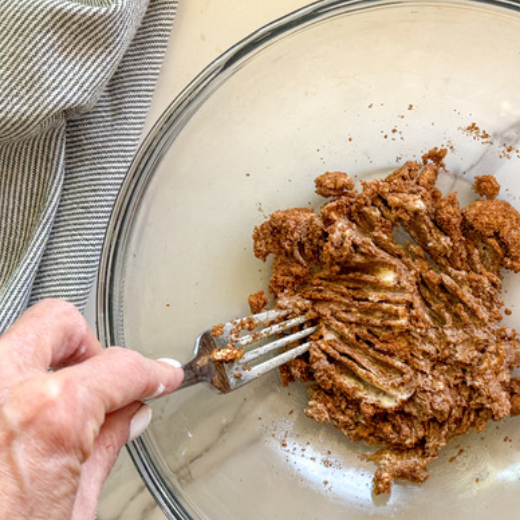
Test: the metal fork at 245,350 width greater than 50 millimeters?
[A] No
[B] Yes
[A] No
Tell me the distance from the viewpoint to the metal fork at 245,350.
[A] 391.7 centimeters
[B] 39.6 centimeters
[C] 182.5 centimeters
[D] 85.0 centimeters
[B] 39.6 centimeters
